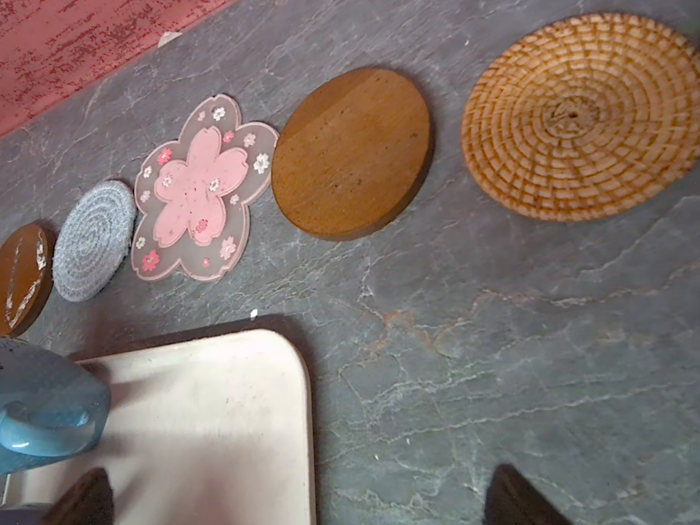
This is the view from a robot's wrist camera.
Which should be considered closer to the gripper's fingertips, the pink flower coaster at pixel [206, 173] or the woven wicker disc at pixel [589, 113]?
The woven wicker disc.

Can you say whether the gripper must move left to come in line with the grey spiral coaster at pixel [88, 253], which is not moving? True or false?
True.

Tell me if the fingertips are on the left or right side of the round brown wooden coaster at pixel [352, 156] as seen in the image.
Left.

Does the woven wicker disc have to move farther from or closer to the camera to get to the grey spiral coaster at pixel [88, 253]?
Farther.

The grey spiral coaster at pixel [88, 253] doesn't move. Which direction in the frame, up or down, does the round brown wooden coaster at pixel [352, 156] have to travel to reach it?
Down.

